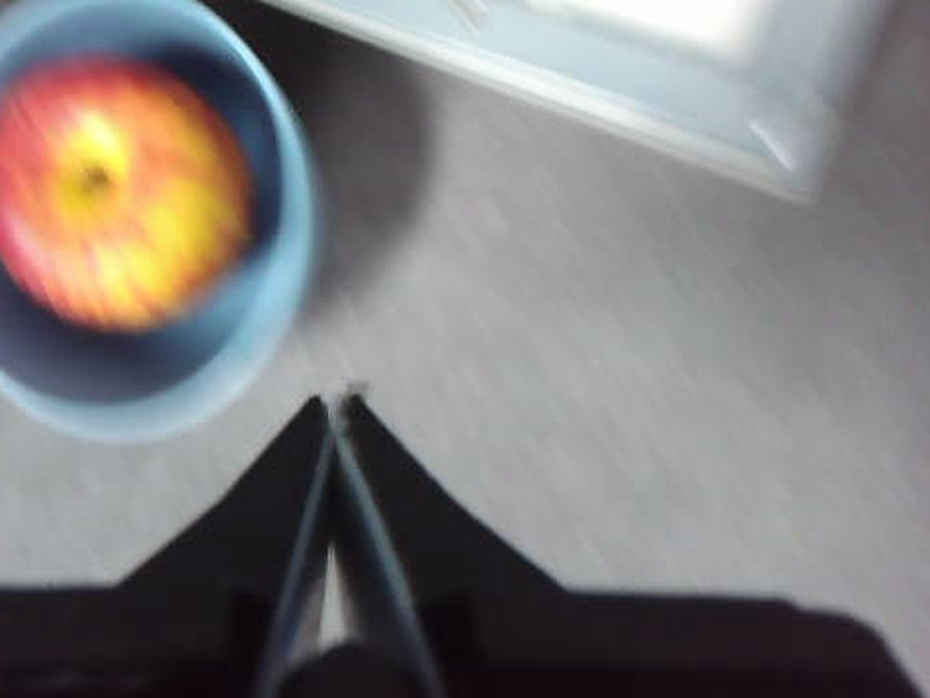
Q1. If the blue bowl at (x=124, y=388) is the target, which direction of camera turn would worsen the aim, right or left?
A1. right

Q2. Which side of the image has the blue bowl at (x=124, y=388) in it, left or right?
A2. left

